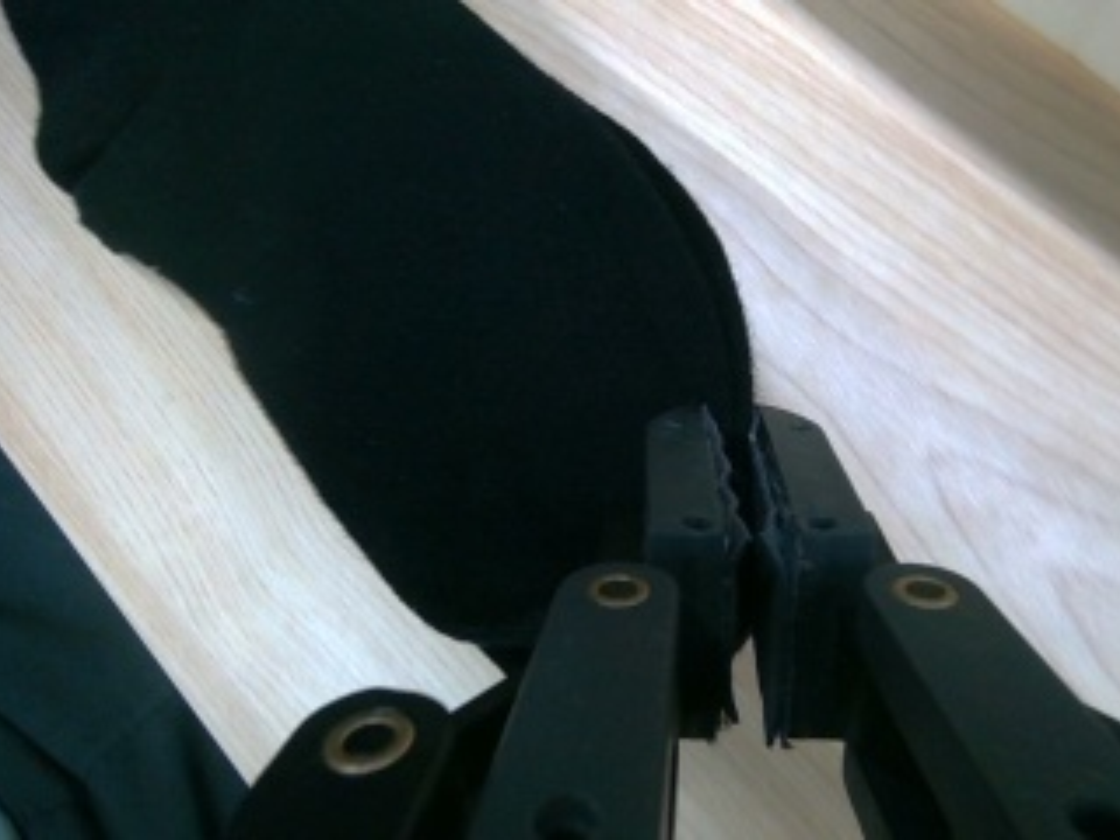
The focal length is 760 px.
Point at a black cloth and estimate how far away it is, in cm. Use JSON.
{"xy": [439, 250], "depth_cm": 14.9}
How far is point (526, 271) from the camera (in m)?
0.14
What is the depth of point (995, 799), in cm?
4.7
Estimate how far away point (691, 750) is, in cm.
13.3
